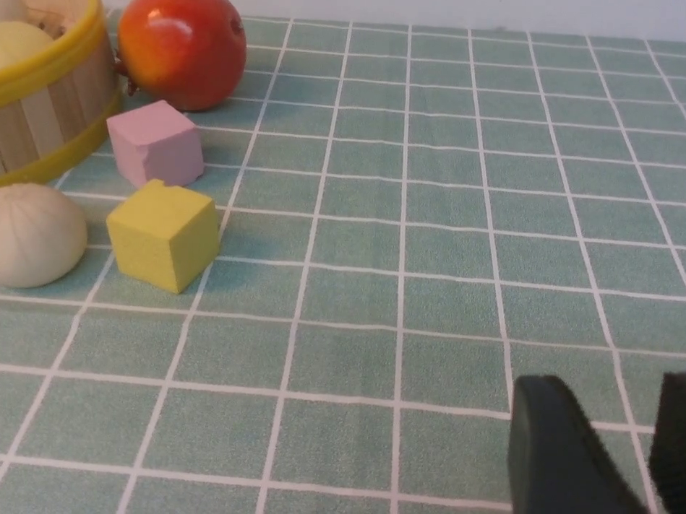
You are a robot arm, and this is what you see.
**Width of the yellow block seen at (161, 224) greater than 8 centimetres? Return JSON.**
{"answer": false}

**What depth would a depth sensor at the camera report for the yellow block seen at (161, 224), in centimetres? Return JSON.**
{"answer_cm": 29.3}

